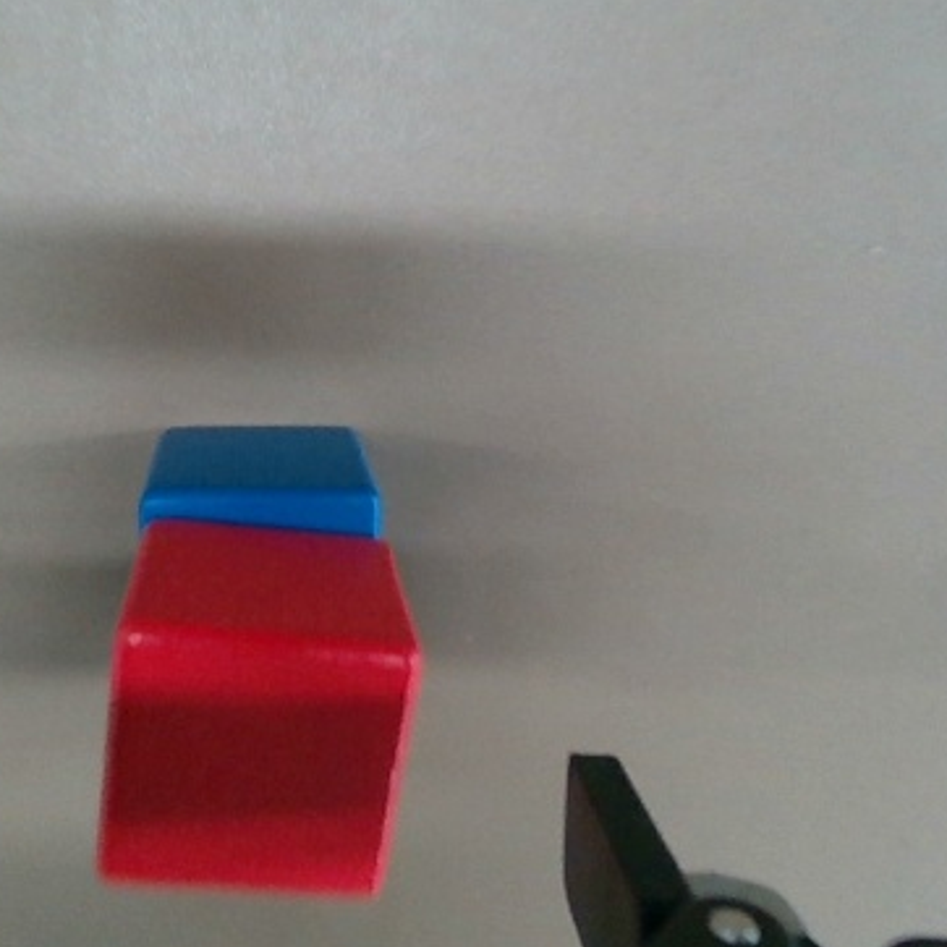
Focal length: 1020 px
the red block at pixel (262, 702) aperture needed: 48 mm
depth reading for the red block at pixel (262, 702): 164 mm
